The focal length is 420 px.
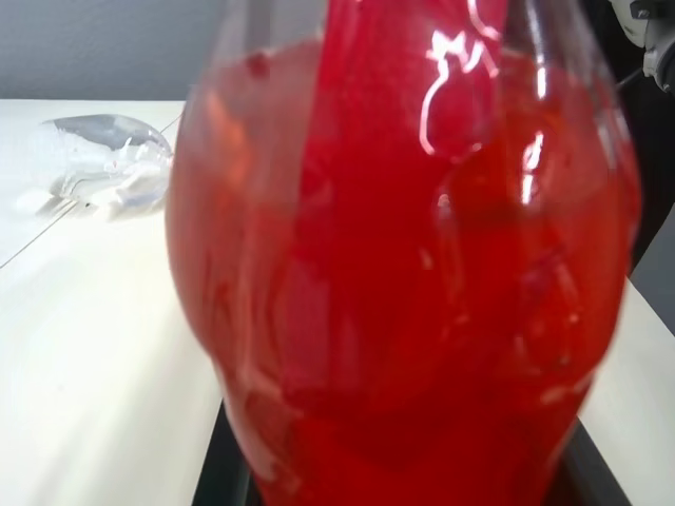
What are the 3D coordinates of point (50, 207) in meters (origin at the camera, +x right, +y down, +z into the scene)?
(-0.210, -0.037, 0.301)

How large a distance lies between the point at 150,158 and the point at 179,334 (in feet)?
0.474

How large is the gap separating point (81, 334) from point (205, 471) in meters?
0.191

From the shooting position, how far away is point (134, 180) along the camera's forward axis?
29.2 centimetres

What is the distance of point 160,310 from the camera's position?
0.232 meters

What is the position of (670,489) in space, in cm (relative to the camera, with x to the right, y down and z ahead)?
(12.8, 8.9, 15.7)

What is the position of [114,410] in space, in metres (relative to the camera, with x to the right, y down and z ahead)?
(-0.098, 0.068, 0.182)

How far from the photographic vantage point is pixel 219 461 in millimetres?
65

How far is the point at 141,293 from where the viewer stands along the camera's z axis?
0.244 metres

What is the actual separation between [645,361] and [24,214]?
0.397 meters

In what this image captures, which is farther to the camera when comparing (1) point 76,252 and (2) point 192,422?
(1) point 76,252

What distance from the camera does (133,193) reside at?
11.64 inches

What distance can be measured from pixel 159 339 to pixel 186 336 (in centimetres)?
1.4

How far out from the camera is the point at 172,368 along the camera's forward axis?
7.87 inches

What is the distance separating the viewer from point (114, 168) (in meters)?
0.287

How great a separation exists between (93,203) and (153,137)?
0.209 feet

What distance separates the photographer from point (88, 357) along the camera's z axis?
0.205 metres

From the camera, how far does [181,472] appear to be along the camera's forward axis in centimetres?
16.1

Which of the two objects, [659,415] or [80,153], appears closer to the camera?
[659,415]

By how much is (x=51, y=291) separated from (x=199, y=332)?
0.109 meters

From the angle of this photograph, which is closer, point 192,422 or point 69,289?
point 192,422
